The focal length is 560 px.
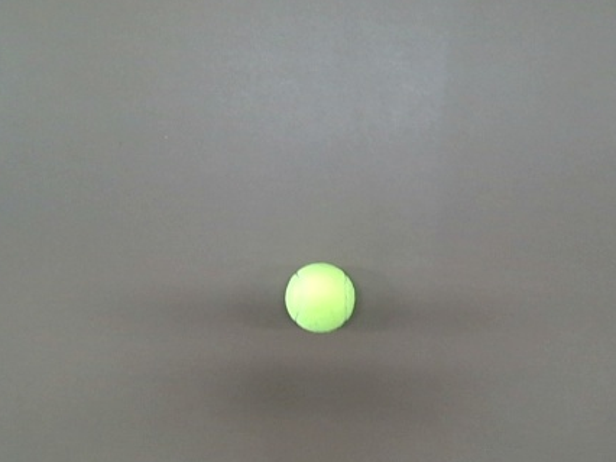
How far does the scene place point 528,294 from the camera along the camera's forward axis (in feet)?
1.814

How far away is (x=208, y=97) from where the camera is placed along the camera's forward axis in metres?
0.554

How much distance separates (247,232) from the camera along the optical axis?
0.564 m

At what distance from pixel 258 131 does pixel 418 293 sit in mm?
226

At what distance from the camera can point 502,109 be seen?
538 mm

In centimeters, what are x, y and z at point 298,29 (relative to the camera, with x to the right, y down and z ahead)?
(-0.9, -19.0, 54.3)

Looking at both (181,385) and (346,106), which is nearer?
(346,106)

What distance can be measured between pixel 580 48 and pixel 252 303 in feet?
1.314

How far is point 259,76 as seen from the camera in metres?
0.549

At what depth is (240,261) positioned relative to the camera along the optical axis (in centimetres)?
56.7

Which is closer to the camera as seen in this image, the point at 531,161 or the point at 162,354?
the point at 531,161

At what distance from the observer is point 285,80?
1.797ft

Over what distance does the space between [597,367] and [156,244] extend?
0.467 metres

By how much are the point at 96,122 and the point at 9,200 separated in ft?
0.399

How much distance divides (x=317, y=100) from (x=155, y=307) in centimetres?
26.5

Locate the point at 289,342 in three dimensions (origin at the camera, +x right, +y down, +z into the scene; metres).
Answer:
(-0.018, 0.115, 0.572)

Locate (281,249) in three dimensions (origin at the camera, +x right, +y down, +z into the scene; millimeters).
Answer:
(-27, 19, 564)

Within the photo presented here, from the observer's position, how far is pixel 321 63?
0.544m

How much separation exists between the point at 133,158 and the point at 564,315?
0.459m

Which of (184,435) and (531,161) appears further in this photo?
(184,435)

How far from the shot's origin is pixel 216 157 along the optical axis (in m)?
0.559
